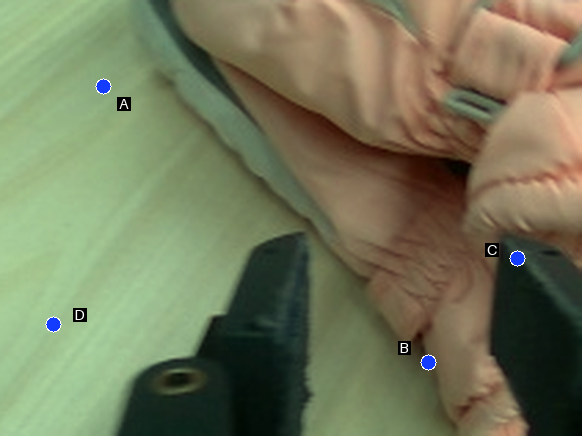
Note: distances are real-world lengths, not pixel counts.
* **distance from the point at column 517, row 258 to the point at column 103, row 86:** 0.19 meters
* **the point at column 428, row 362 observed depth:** 0.19 meters
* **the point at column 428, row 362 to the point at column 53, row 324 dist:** 0.12 meters
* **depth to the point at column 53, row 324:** 0.19 meters
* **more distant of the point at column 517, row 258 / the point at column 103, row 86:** The point at column 103, row 86
